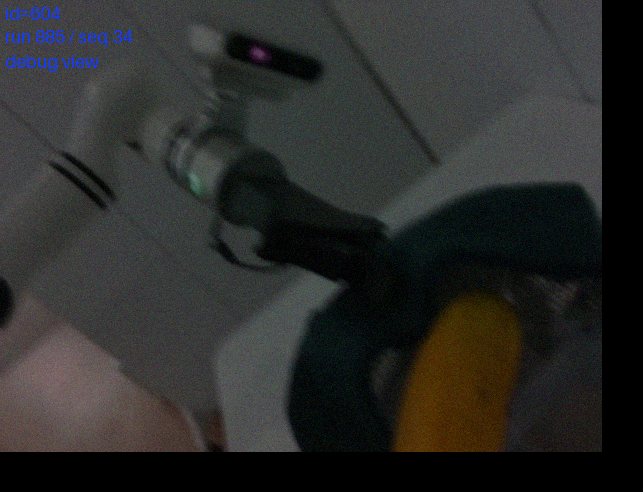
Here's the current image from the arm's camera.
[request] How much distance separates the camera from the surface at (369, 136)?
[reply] 1.41 meters.
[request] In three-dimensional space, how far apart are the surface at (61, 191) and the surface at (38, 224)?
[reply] 0.03 meters.
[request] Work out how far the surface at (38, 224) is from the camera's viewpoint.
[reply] 0.49 meters.
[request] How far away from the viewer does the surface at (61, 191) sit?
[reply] 0.50 meters.
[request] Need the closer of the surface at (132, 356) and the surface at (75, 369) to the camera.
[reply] The surface at (132, 356).
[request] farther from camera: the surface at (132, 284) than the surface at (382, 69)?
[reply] Yes.
